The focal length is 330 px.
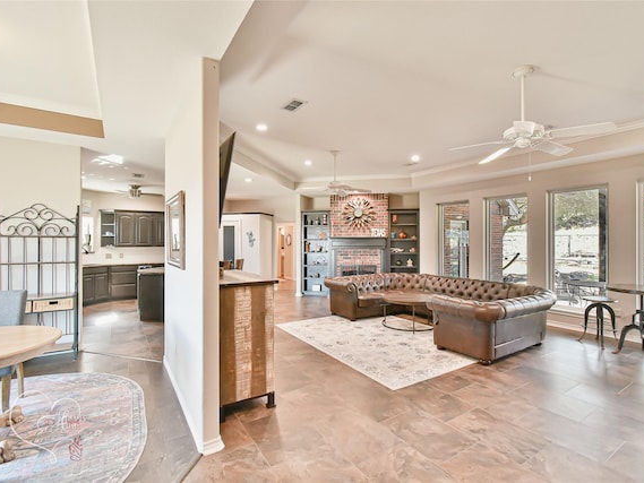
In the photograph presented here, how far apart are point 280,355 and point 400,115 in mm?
3414

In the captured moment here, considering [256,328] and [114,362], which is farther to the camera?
[114,362]

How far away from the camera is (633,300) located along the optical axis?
466 centimetres

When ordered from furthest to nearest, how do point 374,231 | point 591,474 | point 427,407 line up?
point 374,231 → point 427,407 → point 591,474

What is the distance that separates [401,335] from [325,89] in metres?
3.63

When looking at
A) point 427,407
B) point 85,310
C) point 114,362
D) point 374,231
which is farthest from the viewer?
point 374,231

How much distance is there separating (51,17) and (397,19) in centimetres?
240

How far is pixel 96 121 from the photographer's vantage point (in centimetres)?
405

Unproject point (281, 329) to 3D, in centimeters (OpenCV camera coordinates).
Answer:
(-66, 146, 551)

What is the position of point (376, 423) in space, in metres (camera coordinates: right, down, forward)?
(0.44, 1.45, 2.62)

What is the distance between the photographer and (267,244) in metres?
9.96

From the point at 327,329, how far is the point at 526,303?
9.58 feet

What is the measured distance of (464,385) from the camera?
3.30 metres

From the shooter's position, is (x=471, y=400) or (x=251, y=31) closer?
(x=251, y=31)

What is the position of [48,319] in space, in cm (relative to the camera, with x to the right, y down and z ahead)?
(-350, 100, 437)

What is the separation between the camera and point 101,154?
16.1ft

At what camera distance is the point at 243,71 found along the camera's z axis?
3.06m

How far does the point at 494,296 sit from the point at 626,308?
1.77 metres

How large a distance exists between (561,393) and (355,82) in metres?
3.60

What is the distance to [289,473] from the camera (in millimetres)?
2062

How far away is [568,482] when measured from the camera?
1.93 m

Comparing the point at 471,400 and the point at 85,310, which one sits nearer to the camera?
the point at 471,400

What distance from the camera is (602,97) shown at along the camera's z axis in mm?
3537
